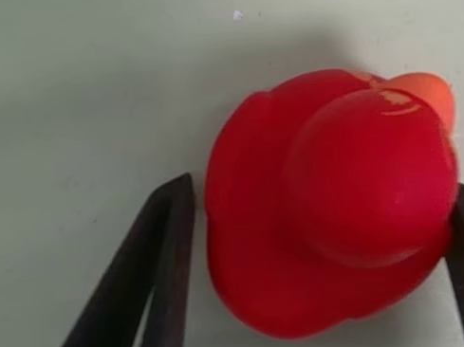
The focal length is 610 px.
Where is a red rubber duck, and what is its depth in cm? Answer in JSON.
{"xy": [333, 161], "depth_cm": 9.1}
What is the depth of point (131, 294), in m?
0.100
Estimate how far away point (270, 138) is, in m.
0.112
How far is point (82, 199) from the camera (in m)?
0.124
